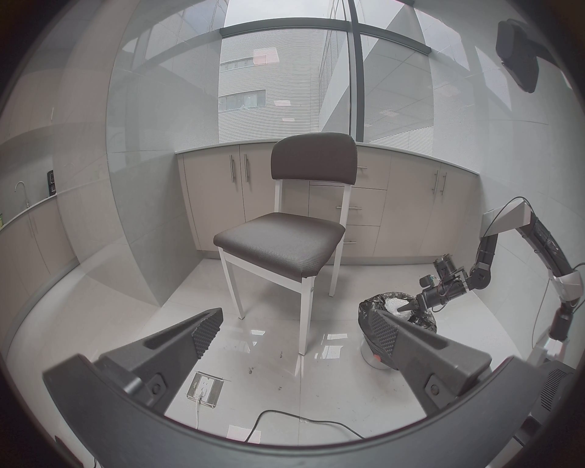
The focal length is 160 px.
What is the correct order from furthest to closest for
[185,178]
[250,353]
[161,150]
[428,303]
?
[185,178] > [161,150] > [250,353] > [428,303]

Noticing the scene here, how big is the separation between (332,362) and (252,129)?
1617 mm

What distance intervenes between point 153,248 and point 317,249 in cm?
81.9

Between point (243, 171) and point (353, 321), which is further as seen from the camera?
point (243, 171)

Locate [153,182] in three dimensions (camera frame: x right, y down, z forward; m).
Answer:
(-0.707, -0.264, 0.613)

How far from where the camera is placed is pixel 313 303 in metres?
0.79

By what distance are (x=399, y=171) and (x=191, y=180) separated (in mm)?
1218

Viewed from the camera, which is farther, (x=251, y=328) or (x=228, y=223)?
(x=228, y=223)

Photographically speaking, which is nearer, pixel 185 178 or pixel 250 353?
pixel 250 353

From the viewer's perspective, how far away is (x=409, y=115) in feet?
3.09

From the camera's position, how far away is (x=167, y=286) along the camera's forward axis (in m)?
0.74

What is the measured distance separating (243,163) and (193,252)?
0.71 meters

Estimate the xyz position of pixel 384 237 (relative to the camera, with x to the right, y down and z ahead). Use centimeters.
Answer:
(58.9, 1.7, 92.5)

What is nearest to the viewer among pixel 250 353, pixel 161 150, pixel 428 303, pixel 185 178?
pixel 428 303

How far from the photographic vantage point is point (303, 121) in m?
1.12

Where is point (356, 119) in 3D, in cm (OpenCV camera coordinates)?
(49.0, -87.8, 98.9)

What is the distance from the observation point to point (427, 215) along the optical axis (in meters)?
0.84

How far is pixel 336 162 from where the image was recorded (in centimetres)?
56.8

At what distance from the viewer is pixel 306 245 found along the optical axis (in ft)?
1.46

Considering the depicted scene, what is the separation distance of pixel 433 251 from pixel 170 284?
5.930 feet

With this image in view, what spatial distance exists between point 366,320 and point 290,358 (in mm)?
330

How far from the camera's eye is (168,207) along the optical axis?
0.75 metres

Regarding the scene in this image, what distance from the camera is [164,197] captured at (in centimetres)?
71.4
